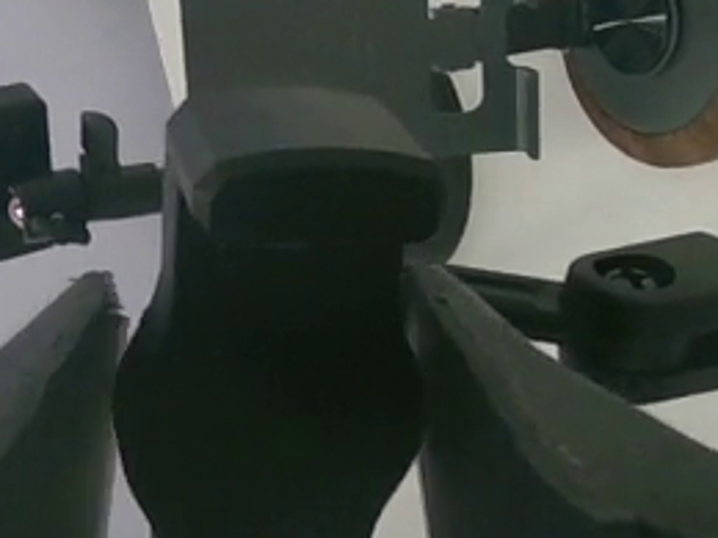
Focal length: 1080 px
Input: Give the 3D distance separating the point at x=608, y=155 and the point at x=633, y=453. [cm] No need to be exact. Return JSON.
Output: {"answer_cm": 30}
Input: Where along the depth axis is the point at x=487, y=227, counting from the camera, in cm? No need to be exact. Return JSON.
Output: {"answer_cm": 45}
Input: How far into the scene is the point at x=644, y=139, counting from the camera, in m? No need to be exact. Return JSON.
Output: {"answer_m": 0.35}
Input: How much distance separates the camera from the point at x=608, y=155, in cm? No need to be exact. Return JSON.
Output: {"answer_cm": 38}
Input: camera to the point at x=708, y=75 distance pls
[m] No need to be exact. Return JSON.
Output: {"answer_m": 0.32}
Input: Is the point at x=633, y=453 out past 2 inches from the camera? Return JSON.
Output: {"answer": true}
